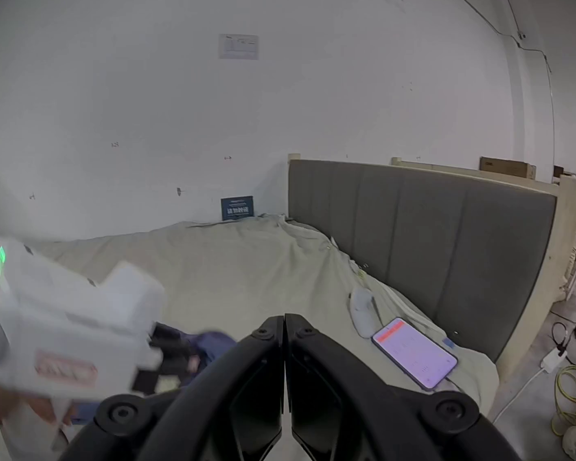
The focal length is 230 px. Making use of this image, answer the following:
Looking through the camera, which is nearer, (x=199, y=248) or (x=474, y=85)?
(x=199, y=248)

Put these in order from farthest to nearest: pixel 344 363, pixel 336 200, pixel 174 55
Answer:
pixel 174 55
pixel 336 200
pixel 344 363

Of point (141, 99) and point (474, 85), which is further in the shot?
point (474, 85)

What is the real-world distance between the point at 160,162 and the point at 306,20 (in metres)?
1.213

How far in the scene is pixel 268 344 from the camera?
8.0 cm

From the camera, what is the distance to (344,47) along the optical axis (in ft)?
3.796

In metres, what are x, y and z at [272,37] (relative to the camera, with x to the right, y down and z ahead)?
(-0.093, -1.092, 1.010)

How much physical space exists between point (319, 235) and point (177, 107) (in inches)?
37.28

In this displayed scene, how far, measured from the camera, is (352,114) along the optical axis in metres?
1.321

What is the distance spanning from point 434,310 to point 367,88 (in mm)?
1453

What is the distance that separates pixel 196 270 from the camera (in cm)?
65.2

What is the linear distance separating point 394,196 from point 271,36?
1.196 meters

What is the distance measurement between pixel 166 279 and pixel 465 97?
2872 millimetres

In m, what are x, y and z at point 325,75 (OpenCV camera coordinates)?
(0.231, -0.935, 1.184)

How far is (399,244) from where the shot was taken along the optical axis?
1.588 ft

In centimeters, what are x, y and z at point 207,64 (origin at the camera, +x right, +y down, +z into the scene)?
(-42.7, -86.2, 95.7)

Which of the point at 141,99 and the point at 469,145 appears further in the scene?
the point at 469,145

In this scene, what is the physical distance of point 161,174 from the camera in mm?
1058

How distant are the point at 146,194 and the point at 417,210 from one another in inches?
46.94

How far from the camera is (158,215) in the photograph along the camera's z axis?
1107mm

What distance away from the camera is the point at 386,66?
129.3cm

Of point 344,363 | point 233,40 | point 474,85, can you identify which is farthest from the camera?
point 474,85

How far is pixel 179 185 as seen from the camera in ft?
3.637
